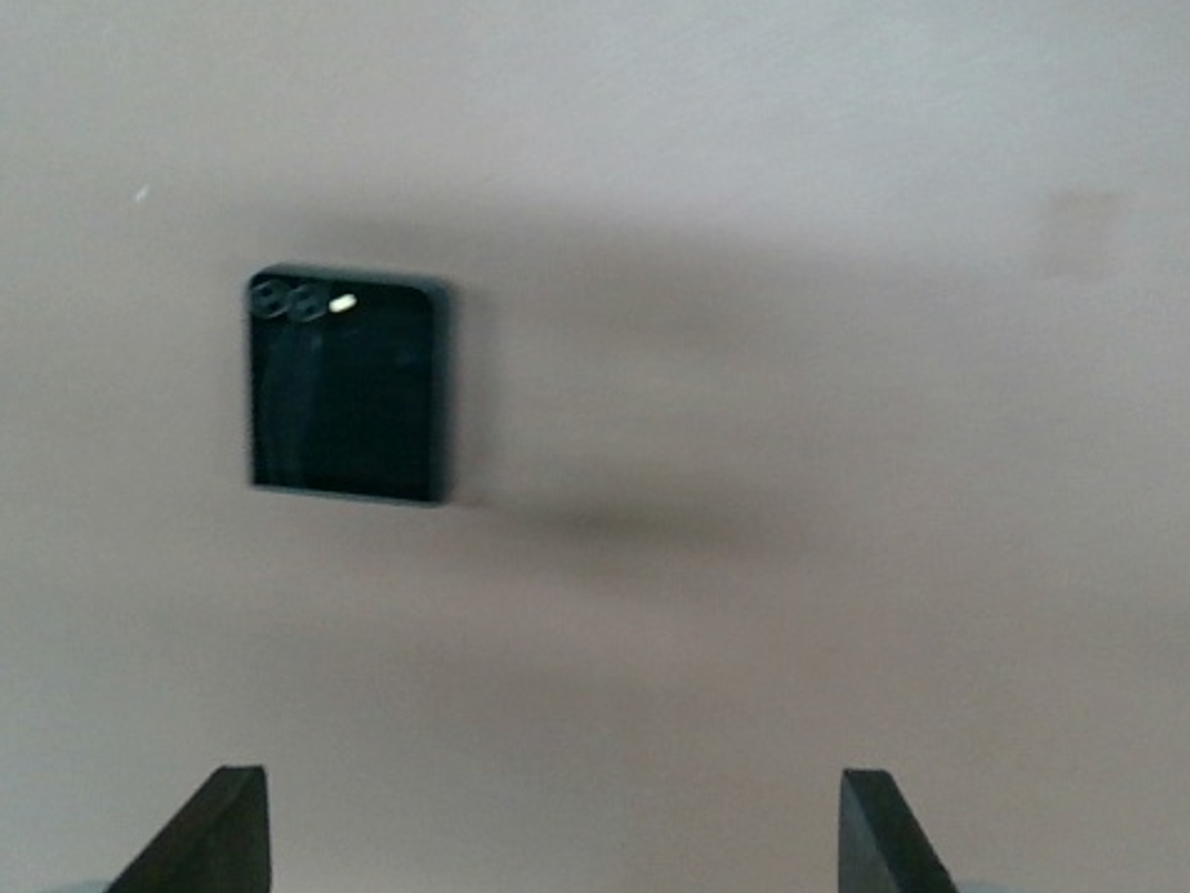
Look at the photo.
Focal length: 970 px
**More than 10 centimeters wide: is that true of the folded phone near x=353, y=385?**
No.

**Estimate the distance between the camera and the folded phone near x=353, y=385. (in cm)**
34.2

